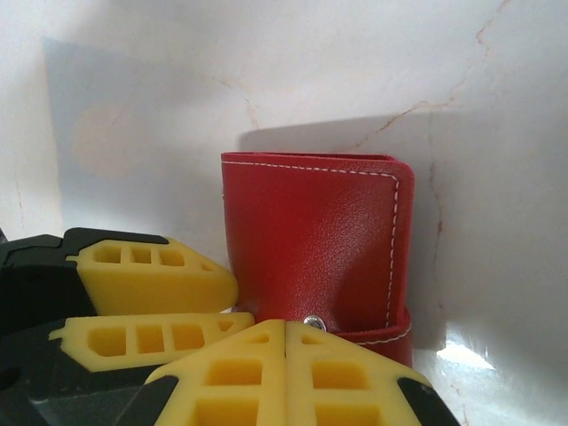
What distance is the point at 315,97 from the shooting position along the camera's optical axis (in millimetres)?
122

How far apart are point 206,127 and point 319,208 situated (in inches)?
3.43

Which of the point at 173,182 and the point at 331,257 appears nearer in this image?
the point at 331,257

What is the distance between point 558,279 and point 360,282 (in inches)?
1.83

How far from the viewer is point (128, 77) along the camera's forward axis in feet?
0.676

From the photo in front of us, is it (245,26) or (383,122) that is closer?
(383,122)

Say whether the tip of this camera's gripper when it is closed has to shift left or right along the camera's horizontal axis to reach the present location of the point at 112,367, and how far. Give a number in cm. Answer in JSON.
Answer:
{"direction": "left", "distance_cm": 4.7}

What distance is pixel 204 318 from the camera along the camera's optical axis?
0.120 metres

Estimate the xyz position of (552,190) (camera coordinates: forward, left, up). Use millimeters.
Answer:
(82, -64, 5)

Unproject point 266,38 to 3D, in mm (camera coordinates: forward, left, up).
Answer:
(134, 6, 67)

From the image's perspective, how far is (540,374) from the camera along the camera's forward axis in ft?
0.286

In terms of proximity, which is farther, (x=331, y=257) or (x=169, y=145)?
(x=169, y=145)

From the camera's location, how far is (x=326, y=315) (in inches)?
4.10

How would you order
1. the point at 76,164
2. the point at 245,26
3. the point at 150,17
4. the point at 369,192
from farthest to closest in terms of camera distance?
the point at 76,164
the point at 150,17
the point at 245,26
the point at 369,192

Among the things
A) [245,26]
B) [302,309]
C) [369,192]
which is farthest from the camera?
[245,26]

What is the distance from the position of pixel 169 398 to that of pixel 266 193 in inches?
2.81

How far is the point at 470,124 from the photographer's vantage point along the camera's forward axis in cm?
9.1

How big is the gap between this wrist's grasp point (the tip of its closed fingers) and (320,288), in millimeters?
18

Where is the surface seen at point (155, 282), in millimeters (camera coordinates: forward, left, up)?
(134, 49, -27)

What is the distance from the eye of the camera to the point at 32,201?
1.228ft

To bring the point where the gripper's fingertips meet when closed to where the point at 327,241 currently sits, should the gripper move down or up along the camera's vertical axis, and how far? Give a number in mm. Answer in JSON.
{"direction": "up", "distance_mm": 25}

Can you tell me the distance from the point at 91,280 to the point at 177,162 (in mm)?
78

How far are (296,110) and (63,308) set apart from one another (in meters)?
0.112

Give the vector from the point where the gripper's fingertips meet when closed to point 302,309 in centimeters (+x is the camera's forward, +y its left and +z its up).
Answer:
(1.7, -0.5, 0.3)

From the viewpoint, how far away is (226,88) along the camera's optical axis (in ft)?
0.498

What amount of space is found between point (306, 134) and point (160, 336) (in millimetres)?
85

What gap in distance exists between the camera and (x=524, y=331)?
8.8cm
